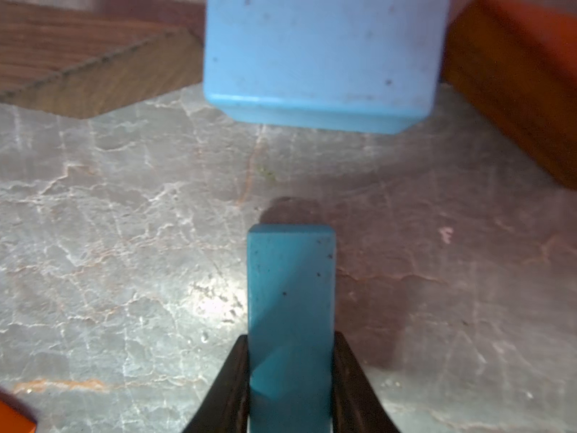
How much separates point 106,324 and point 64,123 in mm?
84

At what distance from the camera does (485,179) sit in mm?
84

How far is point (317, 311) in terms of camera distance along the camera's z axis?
0.081 meters

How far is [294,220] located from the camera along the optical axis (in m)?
0.094

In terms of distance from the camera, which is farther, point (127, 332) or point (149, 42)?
point (127, 332)

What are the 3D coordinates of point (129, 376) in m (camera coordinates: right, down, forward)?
(-0.075, 0.070, 0.114)

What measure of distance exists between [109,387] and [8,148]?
11.1 cm

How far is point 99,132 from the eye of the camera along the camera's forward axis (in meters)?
0.098

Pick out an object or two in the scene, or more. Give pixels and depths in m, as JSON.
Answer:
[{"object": "flat blue bar", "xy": [290, 300], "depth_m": 0.081}]

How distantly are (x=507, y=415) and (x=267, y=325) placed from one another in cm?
9.9

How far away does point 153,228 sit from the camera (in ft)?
0.333

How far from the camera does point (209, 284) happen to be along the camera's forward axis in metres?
0.102

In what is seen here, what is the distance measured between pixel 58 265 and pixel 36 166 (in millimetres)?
42

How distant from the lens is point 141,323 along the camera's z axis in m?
0.109

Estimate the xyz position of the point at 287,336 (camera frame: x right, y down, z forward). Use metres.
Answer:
(0.000, 0.037, 0.082)

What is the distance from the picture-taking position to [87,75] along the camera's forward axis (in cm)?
7.0

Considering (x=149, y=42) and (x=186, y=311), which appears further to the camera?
(x=186, y=311)

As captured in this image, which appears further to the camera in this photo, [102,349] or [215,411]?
[102,349]
